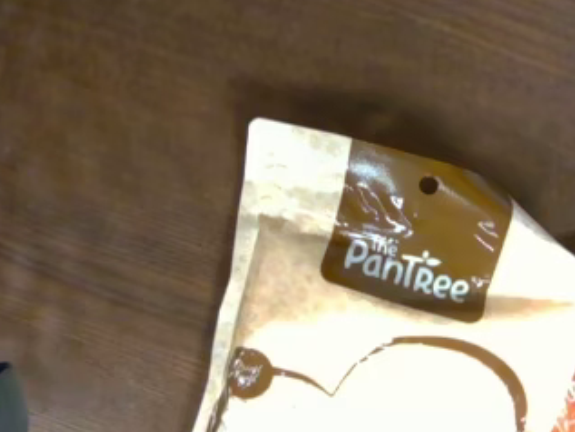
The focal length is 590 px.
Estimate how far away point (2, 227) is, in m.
0.276
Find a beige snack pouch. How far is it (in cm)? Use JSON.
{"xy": [409, 307], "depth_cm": 24.5}
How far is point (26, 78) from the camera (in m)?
0.278
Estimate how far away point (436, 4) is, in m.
0.274
